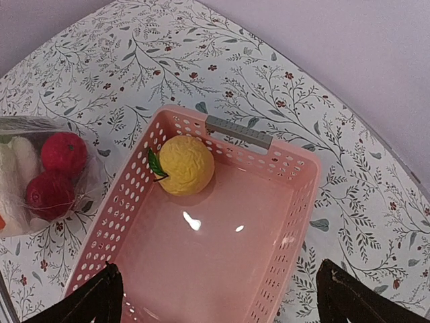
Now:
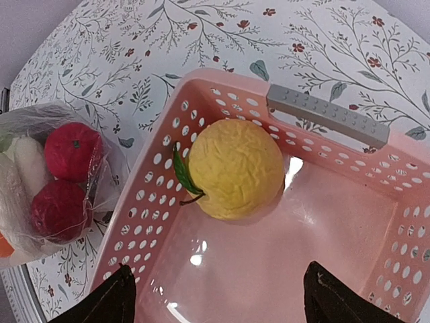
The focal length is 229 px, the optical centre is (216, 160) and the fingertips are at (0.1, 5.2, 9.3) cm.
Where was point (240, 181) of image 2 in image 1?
[189, 165]
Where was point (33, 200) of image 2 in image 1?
[29, 183]
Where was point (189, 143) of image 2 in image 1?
[156, 150]
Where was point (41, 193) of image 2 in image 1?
[37, 177]
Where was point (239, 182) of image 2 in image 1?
[189, 165]
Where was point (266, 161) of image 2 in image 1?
[204, 157]
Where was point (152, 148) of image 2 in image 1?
[138, 147]
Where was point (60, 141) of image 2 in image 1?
[58, 143]
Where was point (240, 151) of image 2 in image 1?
[189, 150]
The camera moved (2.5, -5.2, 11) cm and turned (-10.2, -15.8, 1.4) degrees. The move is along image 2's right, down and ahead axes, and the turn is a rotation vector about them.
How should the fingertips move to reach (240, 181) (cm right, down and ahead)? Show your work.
Same point in image 1: (189, 165)
Lens distortion: small
Without the rotation = (189, 165) rotated by (10.2, 15.8, -1.4) degrees = (252, 123)
Shift in y = 123 − 181 = -58 px
Pixels from centre = 123 − 160 = -37 px
Depth = (focal length × move down − pixels from centre × move ahead) ÷ shift = (229 × (-5.2) − (-37) × 11) ÷ (-58) = (-1190.8 − (-407)) ÷ (-58) = -783.8 ÷ (-58) = 13.5 cm
Right of the camera = (x − centre x) × depth ÷ focal length = (240 − 216) × 13.5 ÷ 229 = 1.4 cm
Down from the camera = (y − centre y) × depth ÷ focal length = (181 − 160) × 13.5 ÷ 229 = 1.2 cm
From the fingertips = (right, down, depth) − fingertips = (1.4, 1.2, 13.5) − (0.1, 5.2, 9.3) = (1.3, -4.0, 4.2) cm
Between the fingers? no
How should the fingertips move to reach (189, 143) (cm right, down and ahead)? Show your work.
Same point in image 1: (156, 150)
Lens distortion: small
Without the rotation = (156, 150) rotated by (10.2, 15.8, -1.4) degrees = (219, 110)
Shift in y = 110 − 143 = -33 px
Pixels from centre = 110 − 160 = -50 px
Depth = (focal length × move down − pixels from centre × move ahead) ÷ shift = (229 × (-5.2) − (-50) × 11) ÷ (-33) = (-1190.8 − (-550)) ÷ (-33) = -640.8 ÷ (-33) = 19.4 cm
Right of the camera = (x − centre x) × depth ÷ focal length = (189 − 216) × 19.4 ÷ 229 = -2.3 cm
Down from the camera = (y − centre y) × depth ÷ focal length = (143 − 160) × 19.4 ÷ 229 = -1.4 cm
From the fingertips = (right, down, depth) − fingertips = (-2.3, -1.4, 19.4) − (0.1, 5.2, 9.3) = (-2.4, -6.6, 10.1) cm
Between the fingers? no
